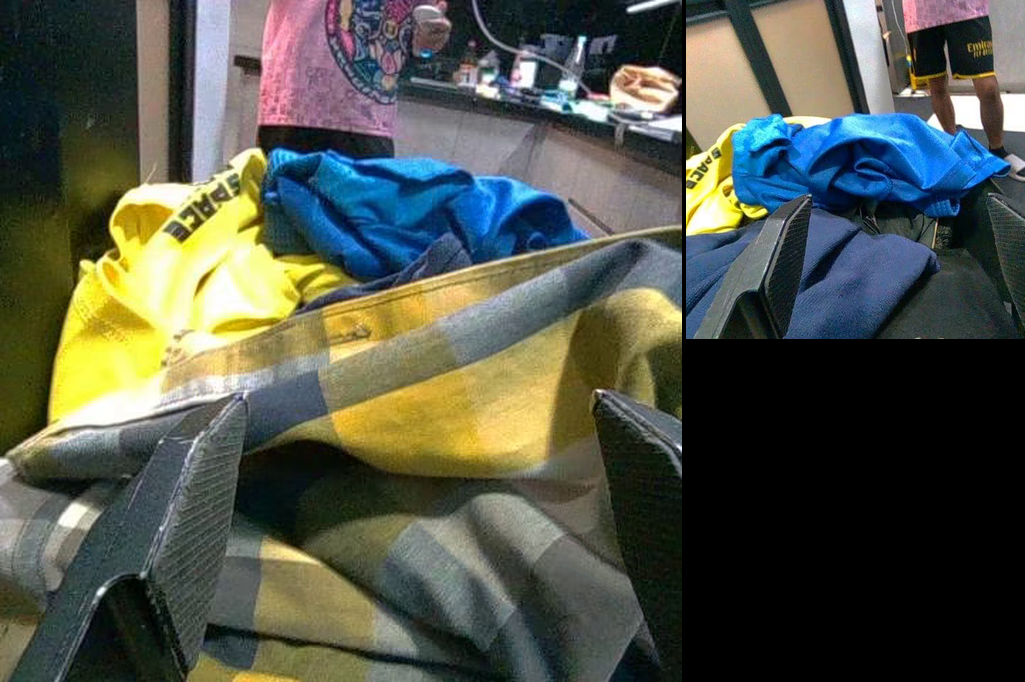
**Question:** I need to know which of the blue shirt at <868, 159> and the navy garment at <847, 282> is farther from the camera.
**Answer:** The blue shirt.

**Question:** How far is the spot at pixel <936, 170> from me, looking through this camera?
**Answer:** 26.9 cm.

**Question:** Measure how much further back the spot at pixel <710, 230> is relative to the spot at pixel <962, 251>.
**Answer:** 5.9 cm.

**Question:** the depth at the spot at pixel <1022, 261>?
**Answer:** 8.4 cm.

